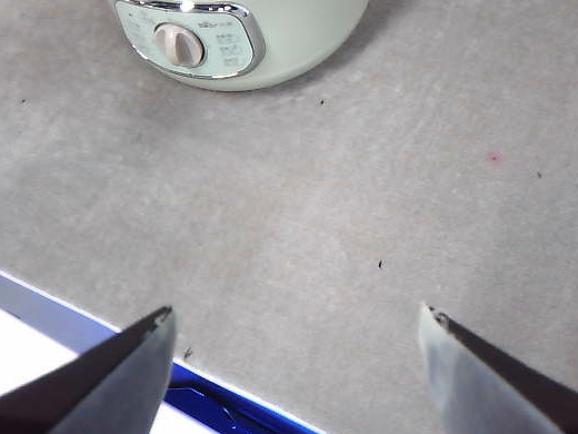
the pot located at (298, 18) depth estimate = 15.5 inches.
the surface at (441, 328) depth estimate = 4.6 inches.
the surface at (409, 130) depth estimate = 17.0 inches.
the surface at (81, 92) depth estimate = 19.7 inches.
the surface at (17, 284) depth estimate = 16.6 inches.
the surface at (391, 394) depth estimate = 13.6 inches.
